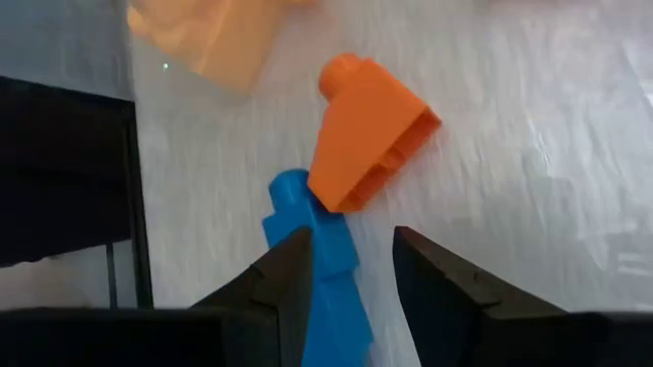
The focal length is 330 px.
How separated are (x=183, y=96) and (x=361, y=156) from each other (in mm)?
189

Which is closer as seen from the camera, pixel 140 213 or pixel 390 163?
pixel 390 163

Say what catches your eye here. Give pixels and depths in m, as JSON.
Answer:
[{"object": "blue block", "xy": [325, 274], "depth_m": 0.155}, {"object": "orange block", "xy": [369, 135], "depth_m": 0.145}]

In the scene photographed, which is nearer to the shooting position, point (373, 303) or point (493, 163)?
point (493, 163)

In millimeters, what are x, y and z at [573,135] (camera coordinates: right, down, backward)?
(101, -19, -133)

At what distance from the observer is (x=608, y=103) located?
128 mm

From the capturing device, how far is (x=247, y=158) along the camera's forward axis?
0.226 meters

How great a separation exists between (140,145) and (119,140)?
2.4 cm

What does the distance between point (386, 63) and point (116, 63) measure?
26.2cm

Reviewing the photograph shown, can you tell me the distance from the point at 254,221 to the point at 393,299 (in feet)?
0.335

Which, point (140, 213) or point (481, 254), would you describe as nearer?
point (481, 254)

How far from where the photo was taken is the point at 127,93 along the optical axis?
30.3 centimetres

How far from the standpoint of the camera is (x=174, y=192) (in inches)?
10.44

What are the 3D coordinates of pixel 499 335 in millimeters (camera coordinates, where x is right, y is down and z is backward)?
(28, 25, -53)

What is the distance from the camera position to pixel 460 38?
159 mm

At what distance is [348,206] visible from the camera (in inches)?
6.46

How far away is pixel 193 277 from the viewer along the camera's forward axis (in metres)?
0.247

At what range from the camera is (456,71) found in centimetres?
15.9
